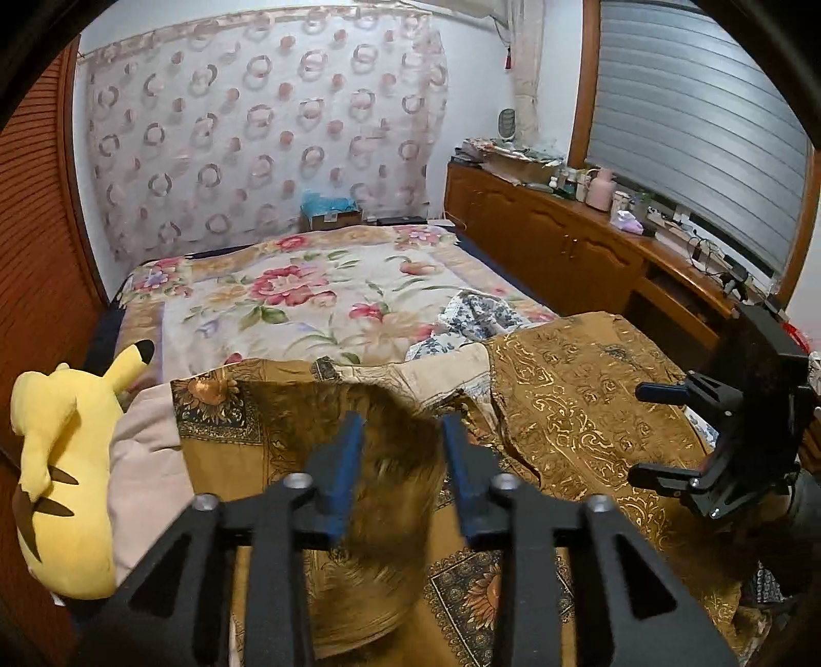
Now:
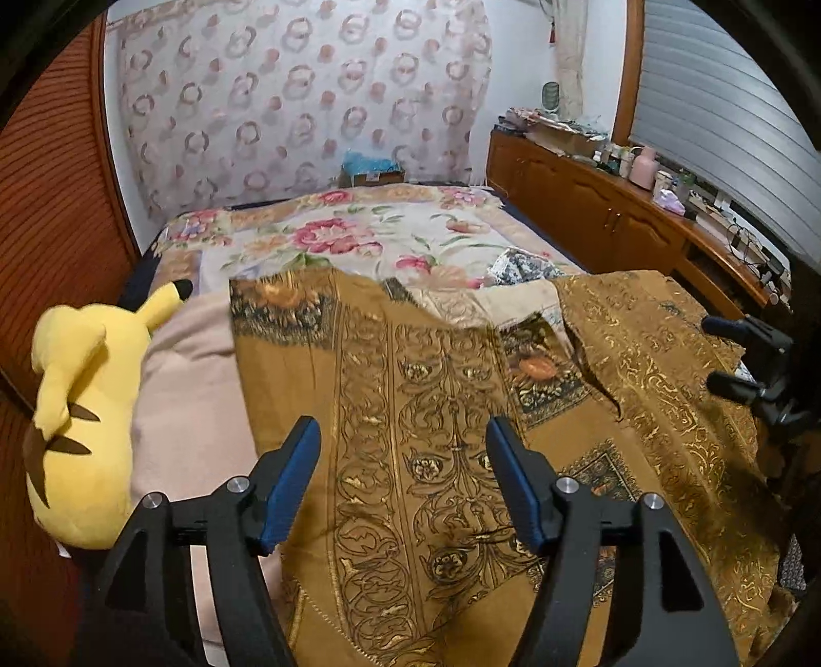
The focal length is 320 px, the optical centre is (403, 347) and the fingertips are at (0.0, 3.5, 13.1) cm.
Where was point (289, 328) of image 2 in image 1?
[220, 426]
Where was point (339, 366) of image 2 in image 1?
[266, 457]
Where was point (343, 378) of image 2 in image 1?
[271, 469]
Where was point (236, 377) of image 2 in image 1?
[185, 470]
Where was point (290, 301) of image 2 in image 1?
[218, 398]
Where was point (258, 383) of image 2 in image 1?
[200, 479]
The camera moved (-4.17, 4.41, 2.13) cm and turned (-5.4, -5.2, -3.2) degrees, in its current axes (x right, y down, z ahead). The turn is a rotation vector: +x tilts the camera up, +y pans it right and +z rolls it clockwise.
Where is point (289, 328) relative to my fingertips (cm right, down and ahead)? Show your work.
Match in image 1: (220, 426)
Lens distortion: too large to triangulate
Depth by eye ≈ 19.9 cm
Right of the camera ≈ -7.4 cm
Down from the camera ≈ -1.2 cm
Offset = (right, down, depth) - fingertips = (-7.4, -1.2, 19.9) - (0.0, 3.5, 13.1) = (-7.4, -4.7, 6.8) cm
Between the fingers? no
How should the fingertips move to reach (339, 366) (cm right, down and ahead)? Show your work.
Match in image 1: (266, 457)
Lens distortion: too large to triangulate
Depth by eye ≈ 20.1 cm
Right of the camera = (x - centre x) * depth / focal length = (339 - 403) * 20.1 / 320 = -4.0 cm
Down from the camera = (y - centre y) * depth / focal length = (366 - 347) * 20.1 / 320 = 1.2 cm
Offset = (right, down, depth) - fingertips = (-4.0, 1.2, 20.1) - (0.0, 3.5, 13.1) = (-4.0, -2.3, 7.0) cm
Between the fingers? no
